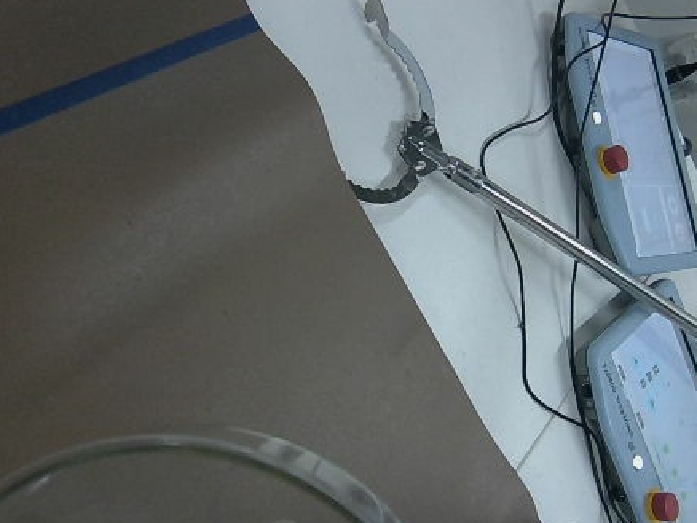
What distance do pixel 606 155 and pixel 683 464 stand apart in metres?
0.338

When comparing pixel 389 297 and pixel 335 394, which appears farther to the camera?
pixel 389 297

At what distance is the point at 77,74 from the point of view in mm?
344

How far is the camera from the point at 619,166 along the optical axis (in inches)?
29.72

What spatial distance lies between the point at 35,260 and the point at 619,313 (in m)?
0.636

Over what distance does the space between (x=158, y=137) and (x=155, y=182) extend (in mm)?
23

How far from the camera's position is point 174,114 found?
37.0cm

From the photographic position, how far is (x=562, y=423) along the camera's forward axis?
2.237 ft

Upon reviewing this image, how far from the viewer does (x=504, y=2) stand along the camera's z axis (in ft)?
2.508

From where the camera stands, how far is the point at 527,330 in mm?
677

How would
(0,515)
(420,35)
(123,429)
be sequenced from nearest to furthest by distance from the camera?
1. (0,515)
2. (123,429)
3. (420,35)

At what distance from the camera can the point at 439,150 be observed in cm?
61.8

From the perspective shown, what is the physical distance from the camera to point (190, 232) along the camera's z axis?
36.2 cm

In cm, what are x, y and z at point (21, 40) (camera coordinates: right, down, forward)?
(-13.9, -9.4, 33.1)

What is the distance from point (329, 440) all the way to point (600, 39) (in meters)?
0.616

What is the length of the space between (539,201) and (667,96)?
0.304 meters

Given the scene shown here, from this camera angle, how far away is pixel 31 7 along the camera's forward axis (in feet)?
1.107

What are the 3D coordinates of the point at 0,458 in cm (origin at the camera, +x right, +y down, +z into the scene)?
(-13.3, 7.6, 29.1)

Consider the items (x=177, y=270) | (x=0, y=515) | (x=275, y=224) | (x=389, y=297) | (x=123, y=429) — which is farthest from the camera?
(x=389, y=297)

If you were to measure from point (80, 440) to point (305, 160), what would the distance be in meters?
0.188

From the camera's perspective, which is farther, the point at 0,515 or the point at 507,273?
the point at 507,273

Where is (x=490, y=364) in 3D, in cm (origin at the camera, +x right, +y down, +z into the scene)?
(12.4, 9.0, 63.5)

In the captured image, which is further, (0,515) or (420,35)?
(420,35)
